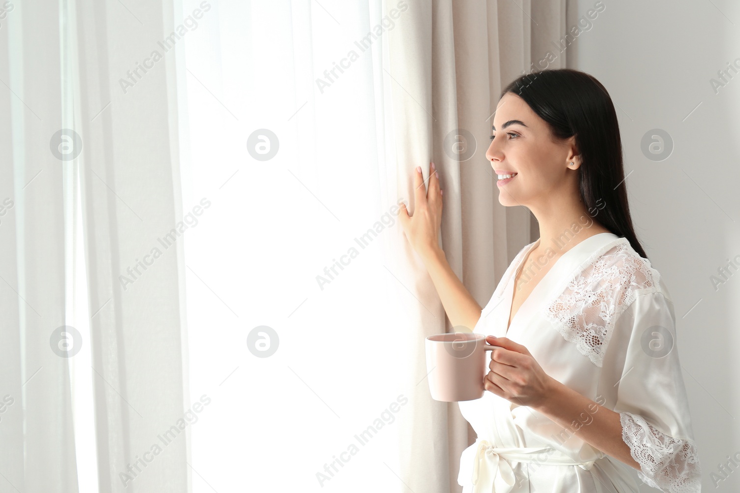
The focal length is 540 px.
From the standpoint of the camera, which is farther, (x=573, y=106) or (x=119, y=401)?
(x=573, y=106)

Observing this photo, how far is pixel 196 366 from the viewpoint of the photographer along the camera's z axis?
3.29ft

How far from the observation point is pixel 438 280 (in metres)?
1.27

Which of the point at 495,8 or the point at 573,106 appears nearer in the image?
the point at 573,106

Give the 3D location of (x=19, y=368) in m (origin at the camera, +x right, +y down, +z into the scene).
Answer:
(-0.52, 0.18, 0.79)

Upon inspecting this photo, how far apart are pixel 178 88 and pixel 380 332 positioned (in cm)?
68

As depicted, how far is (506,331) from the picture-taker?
111 centimetres

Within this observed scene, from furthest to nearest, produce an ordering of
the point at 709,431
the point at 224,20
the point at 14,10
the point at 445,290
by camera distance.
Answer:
the point at 709,431 > the point at 445,290 > the point at 224,20 > the point at 14,10

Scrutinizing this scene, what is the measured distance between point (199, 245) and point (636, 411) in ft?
2.75

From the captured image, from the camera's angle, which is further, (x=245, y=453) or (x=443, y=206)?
(x=443, y=206)

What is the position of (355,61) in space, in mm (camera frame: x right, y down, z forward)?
(-33, -413, 1204)

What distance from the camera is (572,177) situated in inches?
45.1

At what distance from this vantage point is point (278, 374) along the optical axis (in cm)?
109

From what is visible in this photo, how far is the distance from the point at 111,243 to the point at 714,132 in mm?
1548

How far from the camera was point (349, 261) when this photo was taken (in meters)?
1.21

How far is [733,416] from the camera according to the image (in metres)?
1.52

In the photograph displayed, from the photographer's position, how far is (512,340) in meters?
1.05

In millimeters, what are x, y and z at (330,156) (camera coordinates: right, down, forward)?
(-89, -201, 1200)

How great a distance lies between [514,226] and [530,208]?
1.41 feet

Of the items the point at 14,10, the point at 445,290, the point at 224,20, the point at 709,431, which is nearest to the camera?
the point at 14,10

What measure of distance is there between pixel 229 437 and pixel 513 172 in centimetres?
78

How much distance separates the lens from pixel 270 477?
108 centimetres

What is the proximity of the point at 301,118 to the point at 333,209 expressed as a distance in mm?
205
